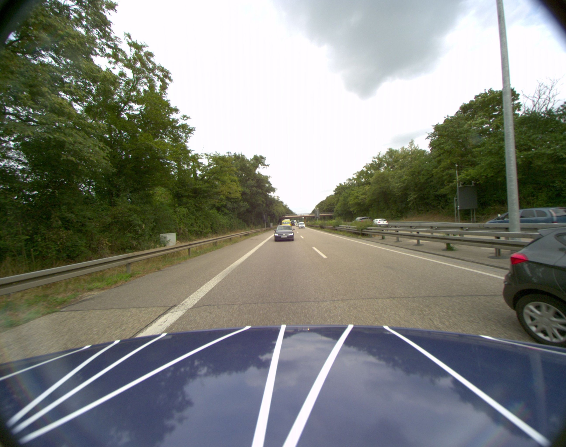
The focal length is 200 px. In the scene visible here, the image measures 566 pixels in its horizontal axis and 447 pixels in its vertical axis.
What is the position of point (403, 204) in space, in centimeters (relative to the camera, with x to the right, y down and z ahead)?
(2672, -482, 4441)

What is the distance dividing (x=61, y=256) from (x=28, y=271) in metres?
0.80

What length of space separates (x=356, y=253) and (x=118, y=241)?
37.0 feet

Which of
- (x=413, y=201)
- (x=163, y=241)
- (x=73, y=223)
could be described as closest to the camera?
(x=73, y=223)

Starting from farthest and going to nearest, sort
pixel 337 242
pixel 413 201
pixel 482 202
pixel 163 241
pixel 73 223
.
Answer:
pixel 413 201 > pixel 482 202 > pixel 337 242 > pixel 163 241 > pixel 73 223

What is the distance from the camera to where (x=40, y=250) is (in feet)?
21.3

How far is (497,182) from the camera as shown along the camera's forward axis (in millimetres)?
25680

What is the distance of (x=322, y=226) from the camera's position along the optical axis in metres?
37.3

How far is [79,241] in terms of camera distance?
25.9ft

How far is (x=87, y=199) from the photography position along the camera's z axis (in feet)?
32.3

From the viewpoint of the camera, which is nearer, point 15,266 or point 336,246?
point 15,266

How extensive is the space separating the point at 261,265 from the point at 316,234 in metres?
11.9

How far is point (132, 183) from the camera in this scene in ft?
38.3

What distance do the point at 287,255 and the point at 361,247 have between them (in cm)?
377

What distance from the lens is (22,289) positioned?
3825 mm

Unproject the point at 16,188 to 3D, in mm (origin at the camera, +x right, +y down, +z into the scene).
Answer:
(-7806, -1074, 5792)

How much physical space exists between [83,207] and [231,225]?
69.1 ft

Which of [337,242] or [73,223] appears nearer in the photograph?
[73,223]

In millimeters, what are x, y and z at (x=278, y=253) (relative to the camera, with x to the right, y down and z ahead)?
(-329, 1551, 10941)

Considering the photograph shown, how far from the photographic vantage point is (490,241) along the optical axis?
116 inches

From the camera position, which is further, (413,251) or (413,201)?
(413,201)

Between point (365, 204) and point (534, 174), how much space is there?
44.2 meters

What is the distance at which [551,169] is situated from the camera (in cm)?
1902
